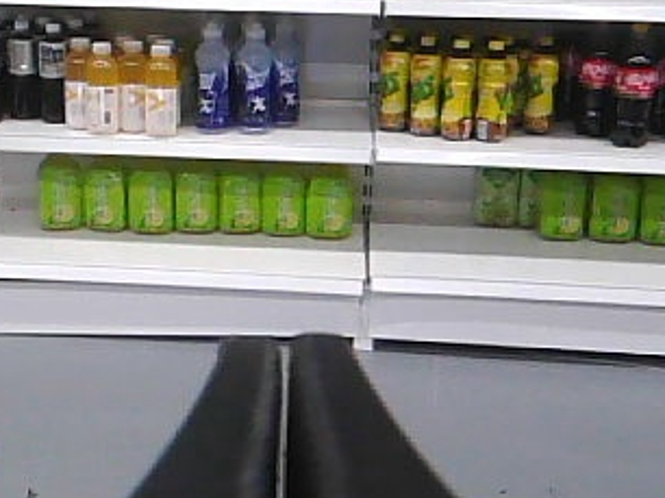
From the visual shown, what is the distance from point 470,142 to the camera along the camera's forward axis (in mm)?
2156

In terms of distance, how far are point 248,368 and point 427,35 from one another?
2.08 meters

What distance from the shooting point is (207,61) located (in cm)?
208.7

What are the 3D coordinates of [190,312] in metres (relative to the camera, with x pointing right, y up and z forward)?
(-0.286, -0.126, 2.158)

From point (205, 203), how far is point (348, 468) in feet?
7.21

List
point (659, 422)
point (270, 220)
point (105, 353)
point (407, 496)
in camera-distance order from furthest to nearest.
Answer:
point (270, 220)
point (105, 353)
point (659, 422)
point (407, 496)

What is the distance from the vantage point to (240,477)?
8.8 centimetres

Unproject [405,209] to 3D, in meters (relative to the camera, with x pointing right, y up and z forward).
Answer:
(0.164, 0.089, 2.459)

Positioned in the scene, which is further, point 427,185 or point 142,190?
point 427,185

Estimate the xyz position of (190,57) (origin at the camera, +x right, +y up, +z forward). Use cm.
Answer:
(-30.5, 40.7, 225.6)

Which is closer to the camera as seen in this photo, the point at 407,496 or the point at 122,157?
the point at 407,496

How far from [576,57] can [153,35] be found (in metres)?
0.86

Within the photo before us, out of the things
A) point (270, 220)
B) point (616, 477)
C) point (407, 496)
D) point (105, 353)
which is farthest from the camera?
point (270, 220)

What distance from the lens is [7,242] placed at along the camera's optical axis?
7.331ft

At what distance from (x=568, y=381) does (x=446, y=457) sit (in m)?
0.38

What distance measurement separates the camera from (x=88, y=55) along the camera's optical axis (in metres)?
2.07

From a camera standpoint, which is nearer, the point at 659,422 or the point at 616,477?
the point at 616,477

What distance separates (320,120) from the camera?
227.3 cm

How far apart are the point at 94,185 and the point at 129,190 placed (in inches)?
2.89

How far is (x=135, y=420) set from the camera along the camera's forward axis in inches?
75.51

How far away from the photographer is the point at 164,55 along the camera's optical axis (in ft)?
6.74

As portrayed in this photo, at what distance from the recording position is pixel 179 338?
2200 mm

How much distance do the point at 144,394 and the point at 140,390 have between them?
0.065 ft
